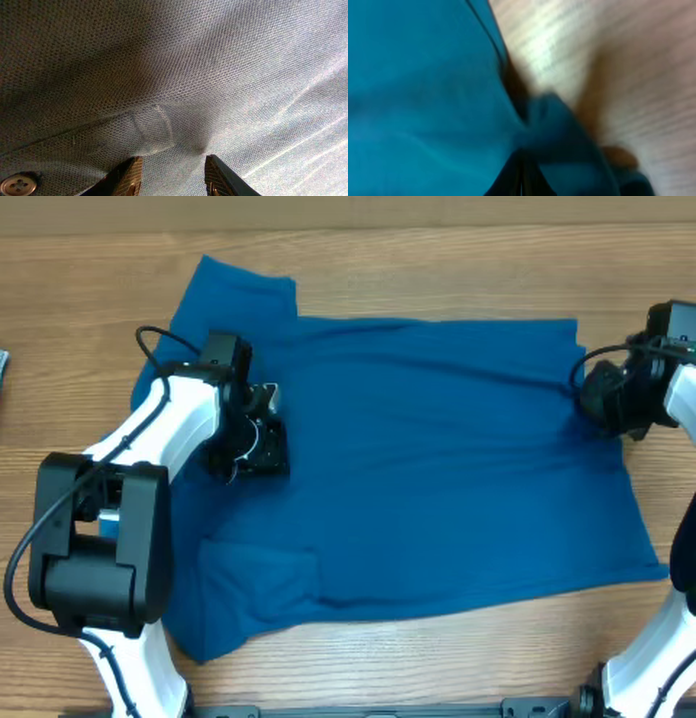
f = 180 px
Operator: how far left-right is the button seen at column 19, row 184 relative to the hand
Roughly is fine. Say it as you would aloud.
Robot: sixty-eight millimetres left
